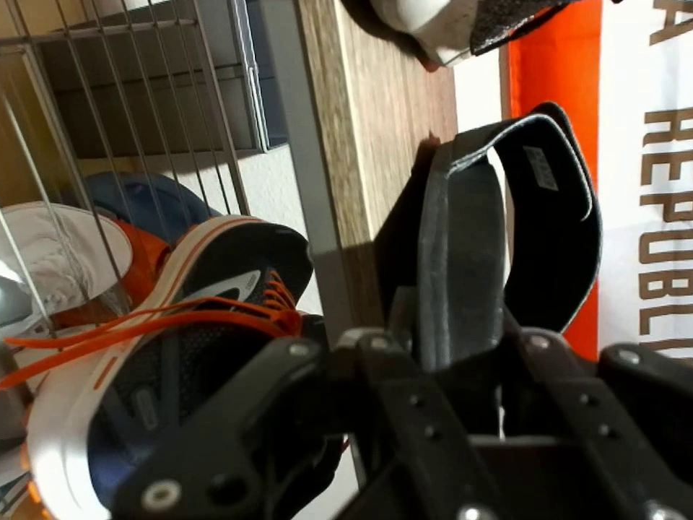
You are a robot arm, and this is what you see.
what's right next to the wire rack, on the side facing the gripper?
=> a sneaker
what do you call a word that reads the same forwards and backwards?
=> It's called a palindrome.
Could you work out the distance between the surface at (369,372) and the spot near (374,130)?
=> The spot near (374,130) lies at a distance from the surface at (369,372) of about 10.0 cm.
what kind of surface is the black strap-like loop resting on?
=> a wood-grain shelf or board
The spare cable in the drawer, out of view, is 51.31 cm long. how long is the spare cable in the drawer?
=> The spare cable is 51.31 cm long.
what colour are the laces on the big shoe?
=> orange
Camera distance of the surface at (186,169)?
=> The camera sees the surface at (186,169) at a depth of 82.4 cm.
